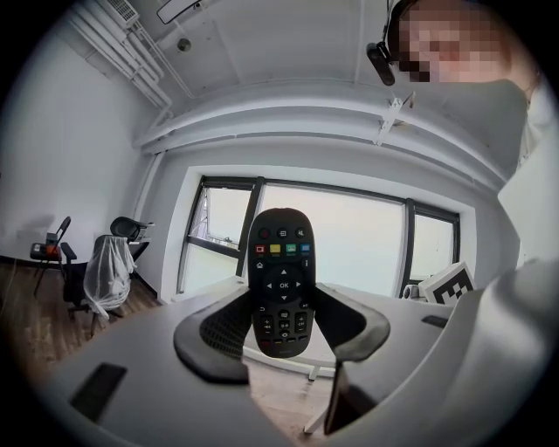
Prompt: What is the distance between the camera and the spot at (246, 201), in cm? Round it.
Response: Its depth is about 154 cm.

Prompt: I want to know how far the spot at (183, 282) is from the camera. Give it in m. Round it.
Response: Its depth is about 1.49 m.

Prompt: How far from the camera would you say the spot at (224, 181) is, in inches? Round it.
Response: It's about 62 in away.

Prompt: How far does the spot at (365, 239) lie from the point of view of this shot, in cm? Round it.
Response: Somewhere near 119 cm.

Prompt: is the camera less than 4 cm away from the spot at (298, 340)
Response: no

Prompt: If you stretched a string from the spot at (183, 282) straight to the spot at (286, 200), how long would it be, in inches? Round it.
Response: Close to 69 in.

